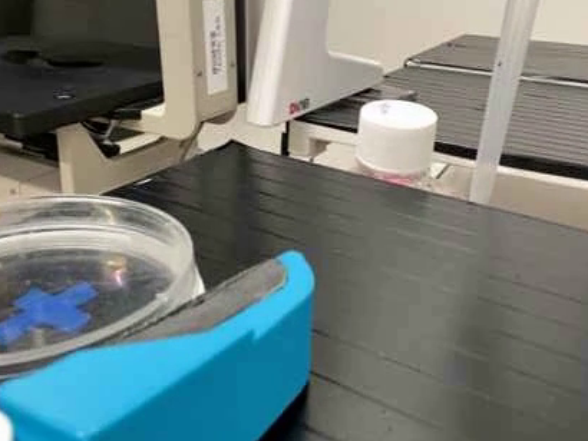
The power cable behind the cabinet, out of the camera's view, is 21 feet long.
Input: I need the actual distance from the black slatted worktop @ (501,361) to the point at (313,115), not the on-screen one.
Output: 277 mm
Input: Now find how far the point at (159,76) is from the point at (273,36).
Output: 99 mm
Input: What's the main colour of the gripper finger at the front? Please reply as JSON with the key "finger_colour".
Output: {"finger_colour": "blue"}
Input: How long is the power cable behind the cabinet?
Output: The power cable behind the cabinet is 21 feet long.
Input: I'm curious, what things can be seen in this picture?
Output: There is a clear round dish with a blue cross-shaped piece, a gripper finger, a white-capped container, dark slatted surfaces and some pale equipment.
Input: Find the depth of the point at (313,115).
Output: 430 mm
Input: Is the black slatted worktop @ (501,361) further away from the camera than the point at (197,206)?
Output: No
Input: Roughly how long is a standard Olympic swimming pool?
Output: 50 metres
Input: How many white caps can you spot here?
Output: Just one
